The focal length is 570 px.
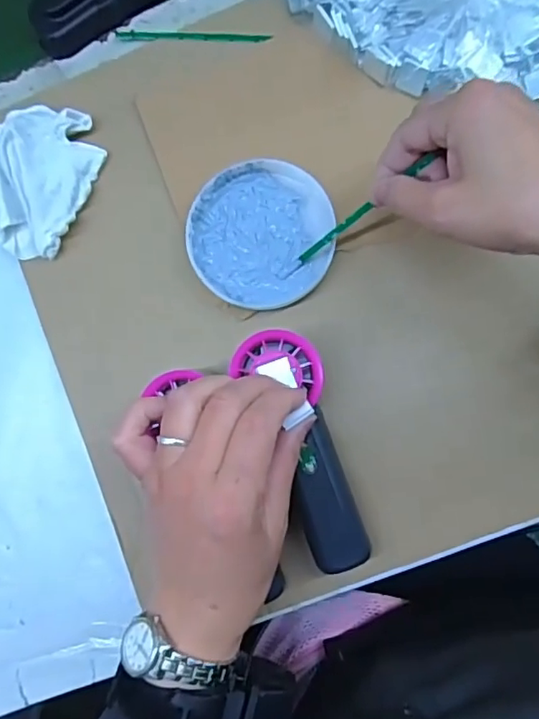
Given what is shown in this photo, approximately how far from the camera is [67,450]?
40.8 centimetres

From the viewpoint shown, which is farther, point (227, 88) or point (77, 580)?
point (227, 88)

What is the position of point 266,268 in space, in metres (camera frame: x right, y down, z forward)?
(-0.002, -0.063, 0.398)

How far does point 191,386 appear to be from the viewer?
1.009ft

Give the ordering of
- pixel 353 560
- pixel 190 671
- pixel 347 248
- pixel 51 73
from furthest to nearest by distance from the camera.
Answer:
1. pixel 51 73
2. pixel 347 248
3. pixel 353 560
4. pixel 190 671

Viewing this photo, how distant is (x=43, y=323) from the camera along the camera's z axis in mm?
414

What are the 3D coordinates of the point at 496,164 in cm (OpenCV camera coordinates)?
(10.4, -8.9, 26.2)

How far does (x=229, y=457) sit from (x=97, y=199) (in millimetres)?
240

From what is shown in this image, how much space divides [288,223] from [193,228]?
6.6 cm

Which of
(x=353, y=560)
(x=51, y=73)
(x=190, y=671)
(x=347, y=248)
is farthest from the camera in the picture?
(x=51, y=73)

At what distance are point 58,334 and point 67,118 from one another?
155 millimetres

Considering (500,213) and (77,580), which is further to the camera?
(77,580)

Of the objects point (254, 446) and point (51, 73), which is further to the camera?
point (51, 73)

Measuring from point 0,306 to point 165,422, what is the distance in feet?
0.640

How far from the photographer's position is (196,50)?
0.424 metres

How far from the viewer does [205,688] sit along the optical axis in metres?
0.295

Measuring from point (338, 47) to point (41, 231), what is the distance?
24.7 cm

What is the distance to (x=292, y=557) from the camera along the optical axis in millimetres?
384

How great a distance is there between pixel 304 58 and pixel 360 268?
17.9 centimetres

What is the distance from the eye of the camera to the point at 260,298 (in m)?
0.397

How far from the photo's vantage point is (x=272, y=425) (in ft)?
0.958

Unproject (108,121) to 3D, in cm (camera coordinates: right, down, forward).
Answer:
(-11.9, -17.5, 42.0)

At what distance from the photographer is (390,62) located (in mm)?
385
